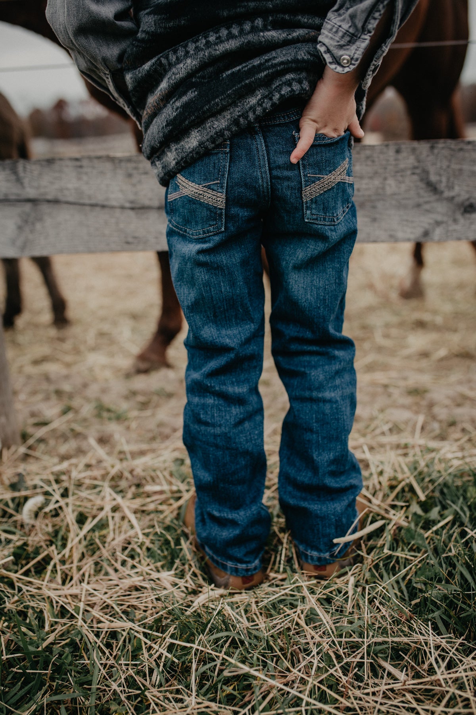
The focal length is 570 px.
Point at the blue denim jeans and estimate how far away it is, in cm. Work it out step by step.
Position in the image: (301, 336)
Opposite edges: (258, 565), (265, 118)
Size in pixels = √((265 − 258)² + (565 − 118)²) = 447 px
Physical size ≈ 55.1 cm
Distance = focal length × physical size / size in pixels = 570 × 55.1 / 447 = 70.3 cm
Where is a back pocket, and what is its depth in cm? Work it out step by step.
Position in the image: (200, 194)
Opposite edges: (185, 234), (223, 142)
Size in pixels = √((223 − 185)² + (234 − 142)²) = 100 px
Physical size ≈ 11.3 cm
Distance = focal length × physical size / size in pixels = 570 × 11.3 / 100 = 64.4 cm
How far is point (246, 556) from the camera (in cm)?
76.5
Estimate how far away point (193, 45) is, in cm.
60.1
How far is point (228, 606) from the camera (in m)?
0.737
